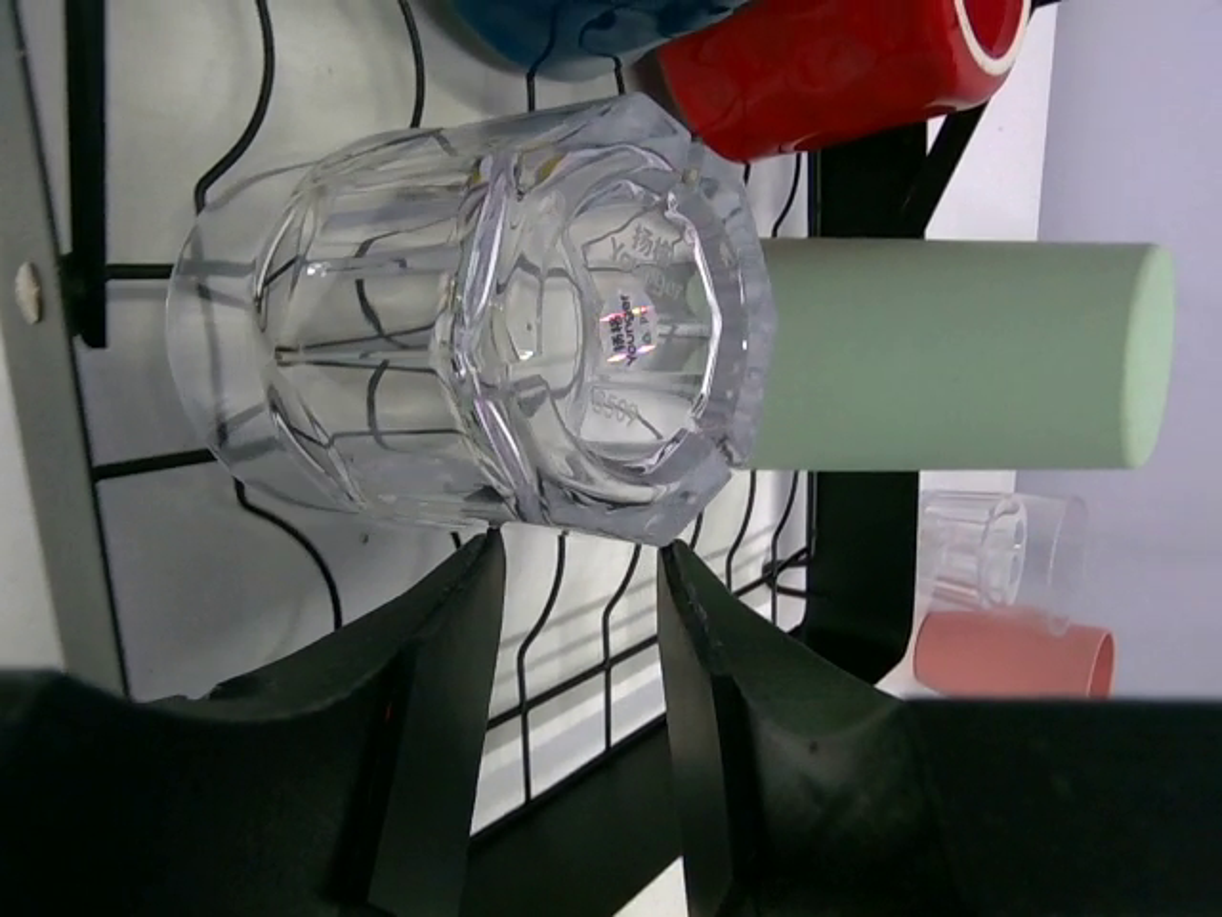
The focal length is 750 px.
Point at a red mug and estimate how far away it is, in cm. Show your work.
Location: (795, 75)
Endpoints: (672, 95), (1023, 31)
Apparent span = sqrt((1023 - 672)^2 + (95 - 31)^2) = 357 px
Real span ≈ 10.5 cm
Distance = focal length * real span / apparent span = 750 * 10.5 / 357 = 22.1 cm
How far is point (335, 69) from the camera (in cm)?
18.0
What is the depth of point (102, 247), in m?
0.102
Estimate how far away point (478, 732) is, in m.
0.125
